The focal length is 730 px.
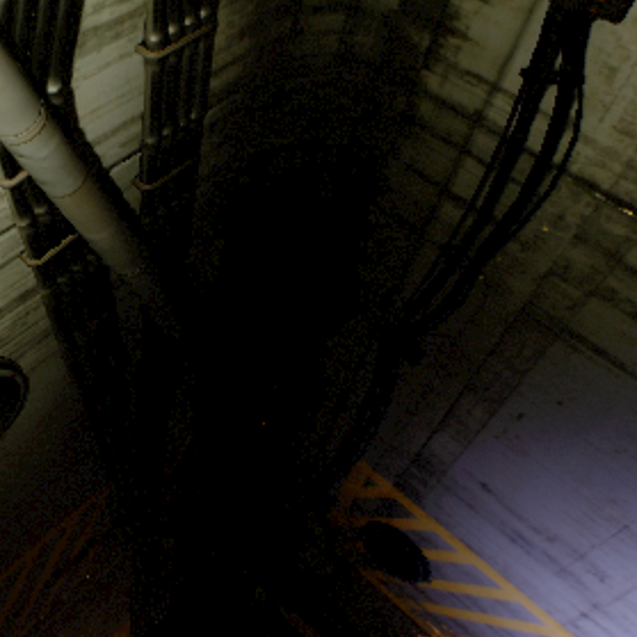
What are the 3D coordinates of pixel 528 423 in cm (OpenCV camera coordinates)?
(151, 81, 591)

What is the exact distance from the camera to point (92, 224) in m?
3.62

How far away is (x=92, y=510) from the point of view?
6954 mm

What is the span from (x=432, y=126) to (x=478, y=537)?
13.1 feet

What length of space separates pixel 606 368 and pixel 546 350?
0.38 m

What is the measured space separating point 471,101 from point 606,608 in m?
4.38

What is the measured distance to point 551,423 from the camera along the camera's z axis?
5.77 metres

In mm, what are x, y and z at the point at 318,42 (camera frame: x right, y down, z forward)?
(-47, -1751, 4840)

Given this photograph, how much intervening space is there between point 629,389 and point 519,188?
1.51 m

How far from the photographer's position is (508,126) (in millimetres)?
4609

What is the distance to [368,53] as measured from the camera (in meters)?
4.91

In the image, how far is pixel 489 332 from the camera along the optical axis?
5.64m

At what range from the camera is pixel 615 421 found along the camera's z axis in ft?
17.7

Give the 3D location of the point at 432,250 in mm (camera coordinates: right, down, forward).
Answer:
(754, -476, 5531)

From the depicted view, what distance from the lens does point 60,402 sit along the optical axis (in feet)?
16.6

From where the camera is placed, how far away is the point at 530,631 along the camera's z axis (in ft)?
24.4
